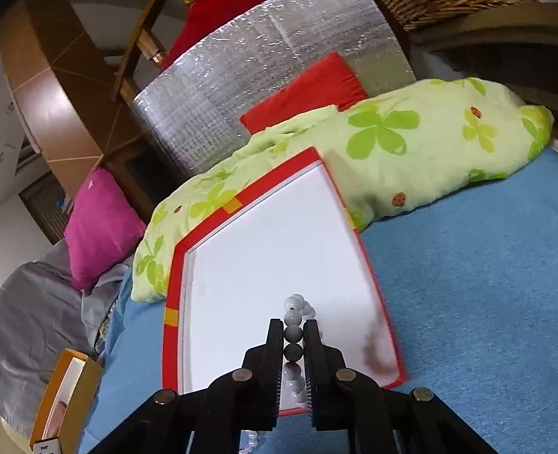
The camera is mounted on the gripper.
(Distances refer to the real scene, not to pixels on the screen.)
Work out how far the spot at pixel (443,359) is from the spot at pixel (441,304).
5.2 centimetres

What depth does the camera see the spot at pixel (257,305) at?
25.3 centimetres

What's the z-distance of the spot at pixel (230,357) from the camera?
23.7 centimetres

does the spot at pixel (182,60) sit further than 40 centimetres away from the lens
Yes

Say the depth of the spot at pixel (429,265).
21.5 centimetres

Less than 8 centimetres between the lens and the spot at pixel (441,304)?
No

